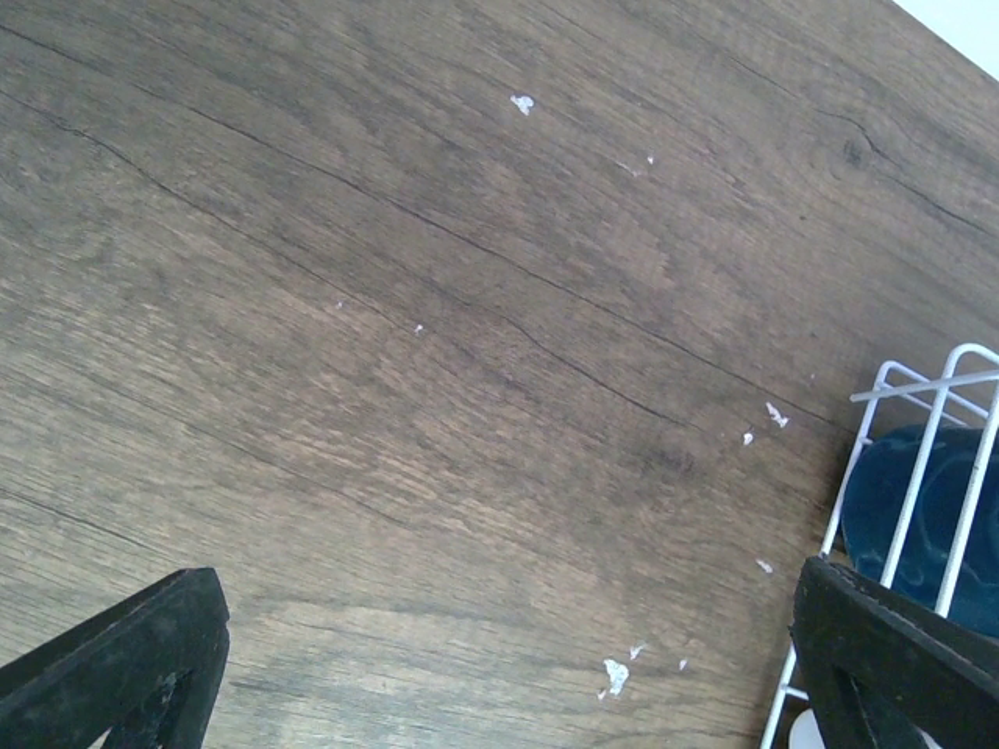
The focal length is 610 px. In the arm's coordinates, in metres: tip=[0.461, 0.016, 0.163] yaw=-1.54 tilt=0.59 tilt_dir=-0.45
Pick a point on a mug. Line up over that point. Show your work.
Mug: at (898, 500)
Spot straight below the gripper: (397, 500)
Error right in the image ≈ 0.207 m
Error up in the image ≈ -0.005 m
Image right, in the arm's axes = (cos(yaw), sin(yaw)) = (cos(-1.54), sin(-1.54)) = (0.031, -1.000)
Image up, in the arm's axes = (-sin(yaw), cos(yaw)) = (1.000, 0.031)
Move = error right * image right + error up * image up = 0.207 * (0.031, -1.000) + (-0.005) * (1.000, 0.031) = (0.001, -0.207) m
Goal = tip + move = (0.461, 0.016) + (0.001, -0.207) = (0.462, -0.191) m
Distance to move = sqrt(0.001^2 + (-0.207)^2) = 0.207 m
Already lined up (within 0.02 m)? 0.207 >= 0.02, so no
